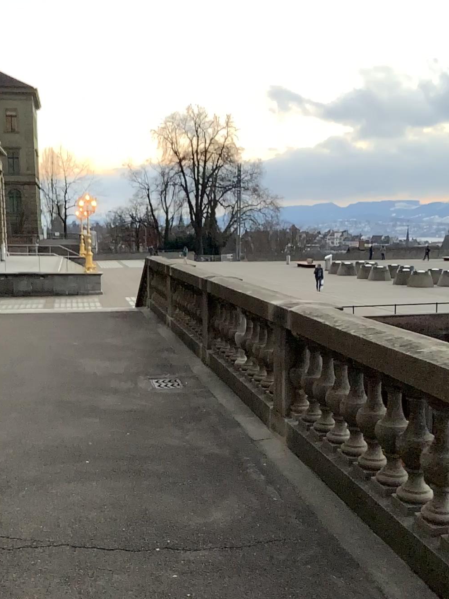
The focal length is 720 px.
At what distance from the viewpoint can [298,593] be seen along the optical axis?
10.6 feet

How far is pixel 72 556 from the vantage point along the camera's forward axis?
3.42 meters

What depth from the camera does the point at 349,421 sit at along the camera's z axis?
15.1ft

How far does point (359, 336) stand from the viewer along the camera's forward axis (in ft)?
13.2

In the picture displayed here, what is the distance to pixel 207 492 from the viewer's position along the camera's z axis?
441 centimetres

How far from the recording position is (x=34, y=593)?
3.05 meters

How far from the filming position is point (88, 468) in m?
4.70

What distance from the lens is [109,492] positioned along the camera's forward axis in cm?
431

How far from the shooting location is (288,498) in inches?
173
